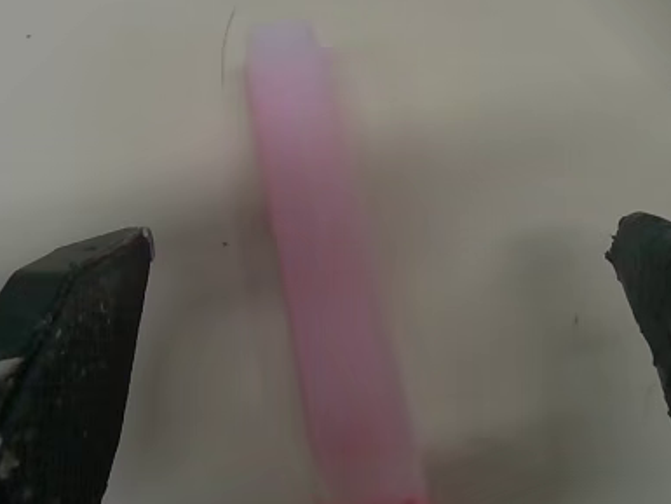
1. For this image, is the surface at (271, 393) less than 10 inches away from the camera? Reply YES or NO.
YES
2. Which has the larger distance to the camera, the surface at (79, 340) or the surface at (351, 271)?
the surface at (351, 271)
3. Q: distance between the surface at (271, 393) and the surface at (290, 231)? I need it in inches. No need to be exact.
1 inch
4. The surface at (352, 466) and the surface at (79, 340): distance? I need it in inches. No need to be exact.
2 inches
